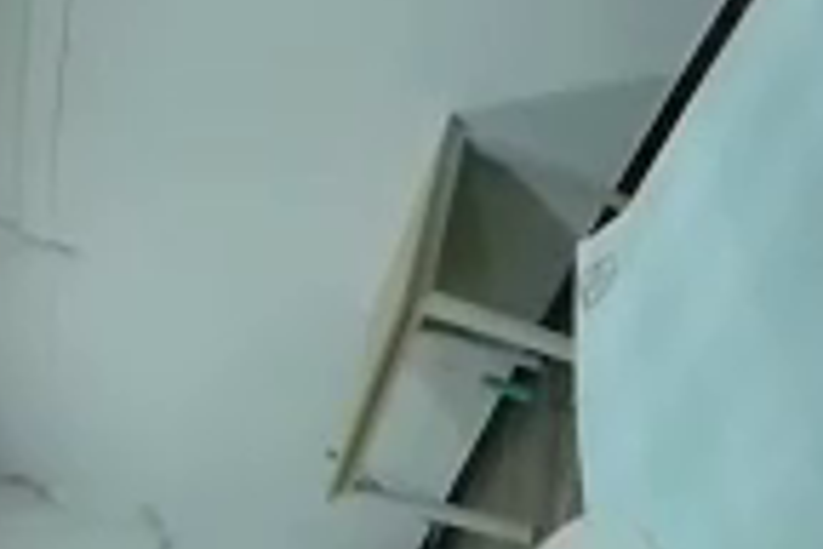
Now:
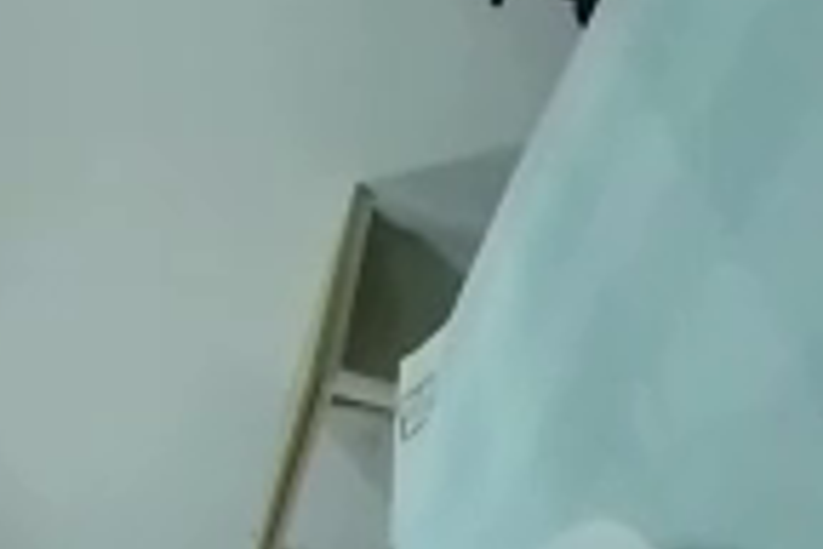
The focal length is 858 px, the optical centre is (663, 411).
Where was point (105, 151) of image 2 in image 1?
[208, 74]
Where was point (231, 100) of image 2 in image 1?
[334, 28]
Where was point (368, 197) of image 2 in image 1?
[462, 128]
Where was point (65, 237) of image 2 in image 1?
[165, 155]
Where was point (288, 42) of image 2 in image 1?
out of view
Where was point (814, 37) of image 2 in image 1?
out of view
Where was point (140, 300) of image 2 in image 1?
[234, 219]
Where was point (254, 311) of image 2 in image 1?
[344, 236]
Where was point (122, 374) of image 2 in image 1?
[213, 291]
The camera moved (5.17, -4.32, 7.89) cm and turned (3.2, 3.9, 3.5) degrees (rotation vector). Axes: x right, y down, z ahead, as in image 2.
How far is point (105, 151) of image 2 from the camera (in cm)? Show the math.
Same point in image 1: (208, 74)
Lens distortion: too large to triangulate
Depth by eye ~ 249.5 cm
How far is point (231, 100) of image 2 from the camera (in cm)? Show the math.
Same point in image 1: (334, 28)
Lens distortion: too large to triangulate
Depth by eye ~ 247.4 cm
